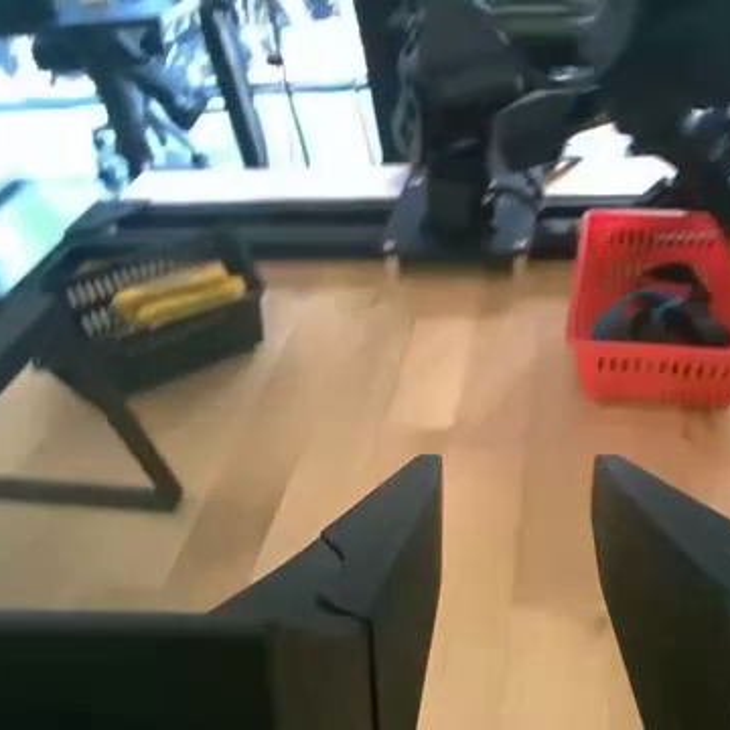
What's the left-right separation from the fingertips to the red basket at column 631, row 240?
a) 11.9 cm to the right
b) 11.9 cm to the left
a
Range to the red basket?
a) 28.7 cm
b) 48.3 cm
b
